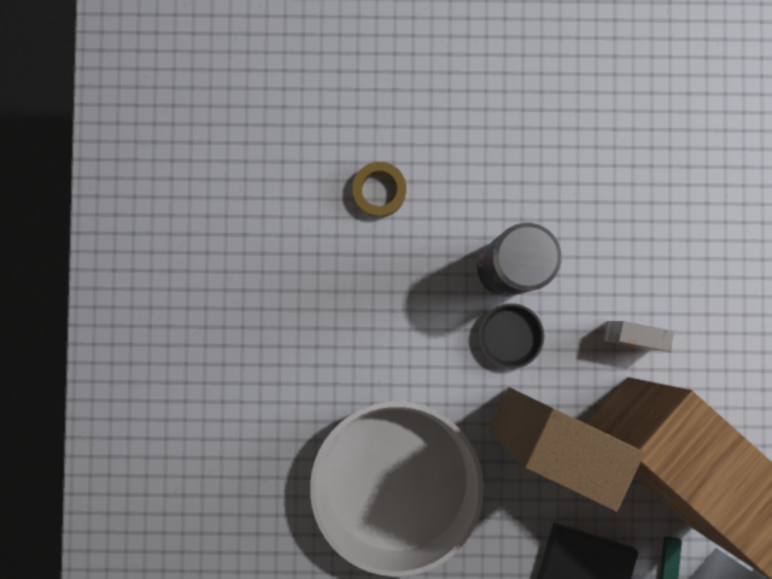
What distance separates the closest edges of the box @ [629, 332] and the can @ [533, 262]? 7.7 cm
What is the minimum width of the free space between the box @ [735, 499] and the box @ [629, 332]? 2.8 cm
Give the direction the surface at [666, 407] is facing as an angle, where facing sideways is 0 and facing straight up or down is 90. 0 deg
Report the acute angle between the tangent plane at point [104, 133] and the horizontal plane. 0 deg
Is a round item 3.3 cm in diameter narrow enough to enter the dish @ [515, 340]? yep
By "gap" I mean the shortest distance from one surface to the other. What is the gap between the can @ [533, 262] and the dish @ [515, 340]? 0.6 cm
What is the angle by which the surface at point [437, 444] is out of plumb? 90 deg
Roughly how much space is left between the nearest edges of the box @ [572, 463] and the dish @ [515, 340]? 1.7 cm
